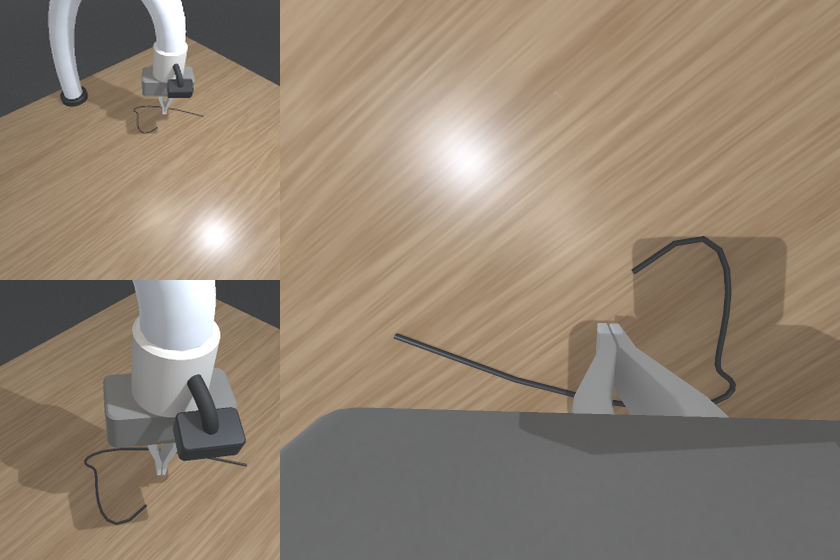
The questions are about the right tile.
Prompt: In terms of depth, which comes first from the camera: the point at (x=472, y=338) or the point at (x=543, y=43)?
Response: the point at (x=543, y=43)

Prompt: What depth does the camera see the point at (x=591, y=54) at (cm)? Roughly is fine. Say it as you would aloud.
Response: fourteen centimetres

Prompt: The point at (x=347, y=374) vs the point at (x=488, y=69), which is nearer the lens?
Response: the point at (x=488, y=69)

Prompt: what depth is the point at (x=318, y=131) at
(Unit: cm) Roughly is fine. Say it as you would aloud.
Response: fifteen centimetres

Prompt: The point at (x=716, y=104): more than 30 centimetres from the lens or not? Write 1 for yes and 0 for no.
Response: 0

